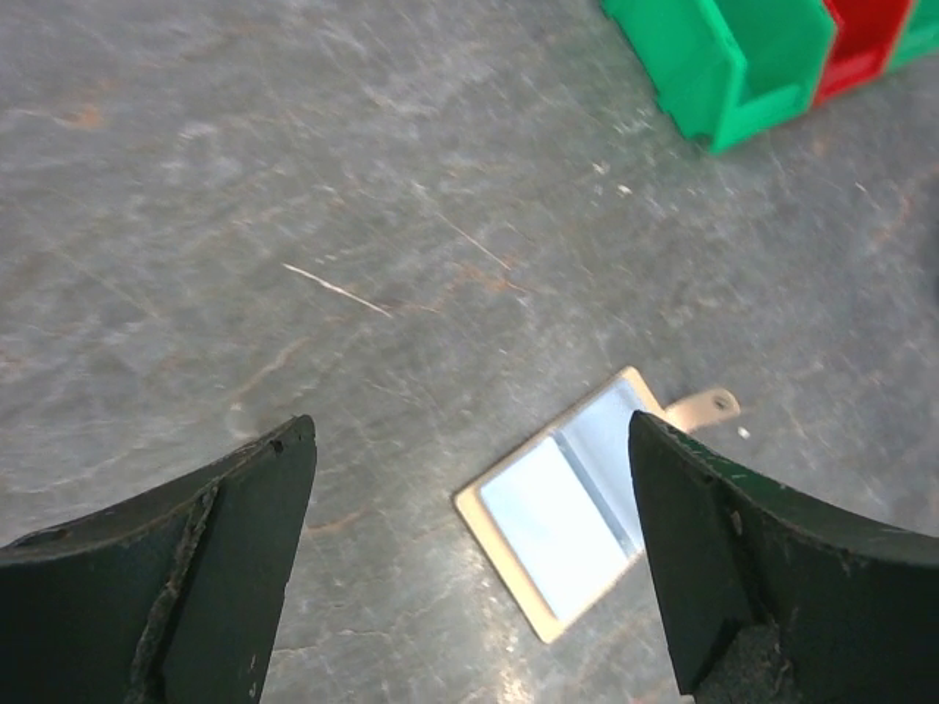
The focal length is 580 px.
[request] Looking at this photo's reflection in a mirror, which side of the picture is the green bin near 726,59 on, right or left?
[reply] left
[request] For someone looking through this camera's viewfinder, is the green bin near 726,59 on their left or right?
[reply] right
